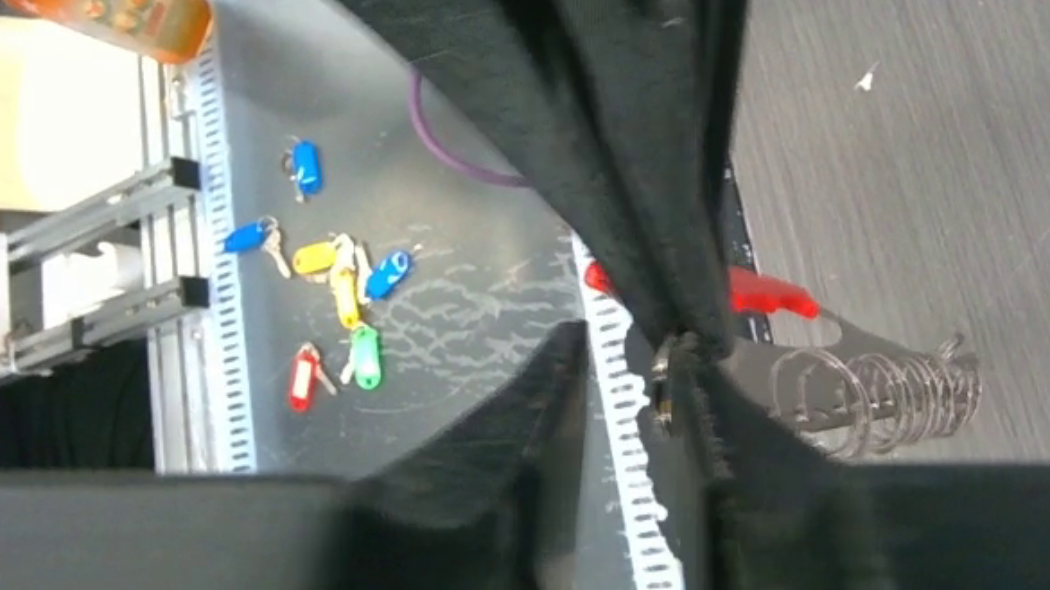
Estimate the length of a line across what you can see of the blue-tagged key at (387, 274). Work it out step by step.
True size ≈ 4.8 cm
Endpoints: (367, 295), (408, 254)
Size in pixels = √((408 - 367)² + (295 - 254)²) = 58 px
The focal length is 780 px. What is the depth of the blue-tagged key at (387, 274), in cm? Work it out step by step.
Distance from the camera = focal length × true size / size in pixels = 780 × 4.8 / 58 = 64.6 cm
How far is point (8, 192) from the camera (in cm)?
143.9
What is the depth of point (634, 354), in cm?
54.2
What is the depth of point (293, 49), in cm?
70.8
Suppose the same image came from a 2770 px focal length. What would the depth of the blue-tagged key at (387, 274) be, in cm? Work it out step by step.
Distance from the camera = focal length × true size / size in pixels = 2770 × 4.8 / 58 = 229.2 cm
